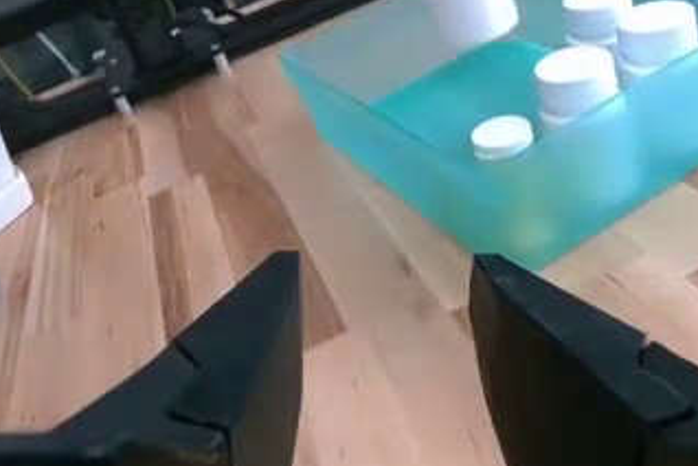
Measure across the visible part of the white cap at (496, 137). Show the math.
Actual span ≈ 2.7 cm
Edges: (472, 144), (532, 129)
Apparent span = √((532 − 472)² + (144 − 129)²) = 62 px
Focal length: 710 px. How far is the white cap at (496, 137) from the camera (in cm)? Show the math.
Distance = focal length × actual span / apparent span = 710 × 2.7 / 62 = 30.9 cm
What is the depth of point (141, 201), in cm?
53.7
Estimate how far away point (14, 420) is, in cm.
36.5
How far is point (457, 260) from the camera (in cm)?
35.7
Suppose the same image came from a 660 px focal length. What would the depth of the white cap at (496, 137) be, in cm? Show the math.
Distance = focal length × actual span / apparent span = 660 × 2.7 / 62 = 28.7 cm
